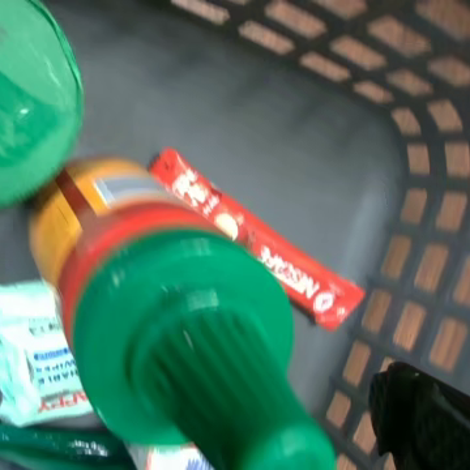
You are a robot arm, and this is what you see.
Operator: If the bottle located at [178, 319] drifted to the left in the image and the red packet located at [327, 294] didn't move, would the two get closer horizontally?
Robot: No.
Operator: A curtain drawn across the picture starting from the right side would cover which first, the bottle located at [178, 319] or the crinkled green glove packet located at [13, 311]?
Robot: The bottle.
Operator: If you number the objects in this photo along a horizontal line so that the crinkled green glove packet located at [13, 311] gets a larger number than the red packet located at [327, 294], do you start counting from the right or left?
Robot: Right.
Operator: After exchanging the positions of the crinkled green glove packet located at [13, 311] and the bottle located at [178, 319], would the camera see the bottle located at [178, 319] as the nearer of the two?
Robot: No.
Operator: If the crinkled green glove packet located at [13, 311] and the bottle located at [178, 319] were slid sideways until both sat on one line of sight from the camera, which would be hidden behind the other, the bottle located at [178, 319] or the crinkled green glove packet located at [13, 311]?
Robot: The crinkled green glove packet.
